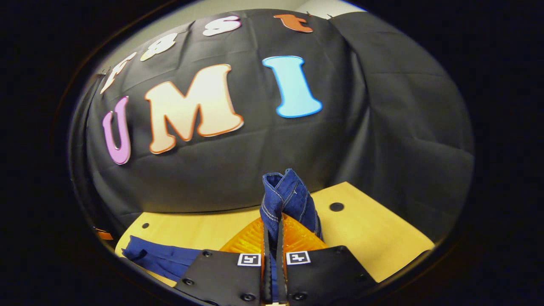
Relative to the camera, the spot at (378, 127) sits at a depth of 38.0 cm.
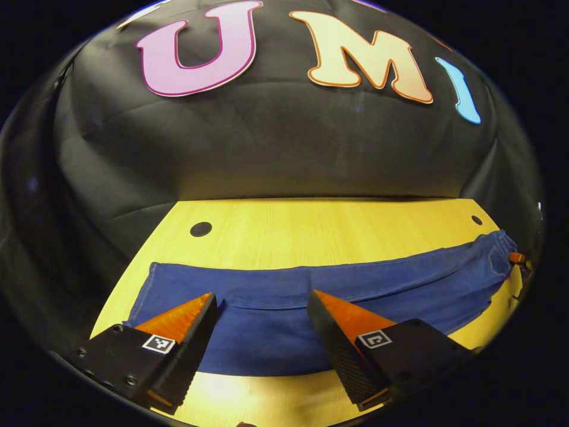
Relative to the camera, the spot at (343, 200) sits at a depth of 50.7 cm.
